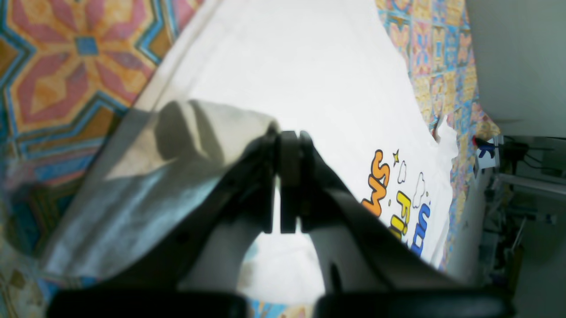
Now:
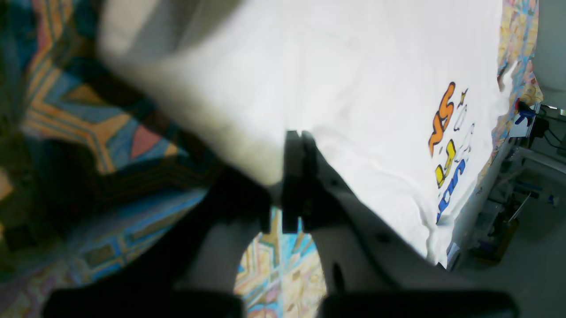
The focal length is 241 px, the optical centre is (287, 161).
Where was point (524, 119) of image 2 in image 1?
[486, 152]
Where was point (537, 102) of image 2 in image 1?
[495, 135]
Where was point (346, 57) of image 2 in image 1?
hidden
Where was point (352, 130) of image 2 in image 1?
hidden
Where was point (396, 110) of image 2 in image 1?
hidden
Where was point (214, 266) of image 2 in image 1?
on the gripper
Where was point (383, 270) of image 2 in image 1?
on the gripper
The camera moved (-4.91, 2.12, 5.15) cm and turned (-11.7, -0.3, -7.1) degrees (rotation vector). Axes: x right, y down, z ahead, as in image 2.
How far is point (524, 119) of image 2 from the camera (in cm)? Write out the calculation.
Match in image 1: (486, 152)
Lens distortion: small
Corrected for the turn = (486, 152) rotated by (11.7, 0.3, 7.1) degrees = (494, 127)
Disparity in x = 494 - 524 = -30 px
Pixels from centre = 494 - 287 = 207 px
Depth = (focal length · move right - pixels from centre · move ahead) / disparity = (241 · (-4.91) - 207 · 5.15) / (-30) = (-1183.31 - 1066.05) / (-30) = -2249.36 / (-30) = 75.0 cm
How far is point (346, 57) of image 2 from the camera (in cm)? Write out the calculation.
Match in image 1: hidden, so can't triangulate
Depth by eye ≈ 13.7 cm
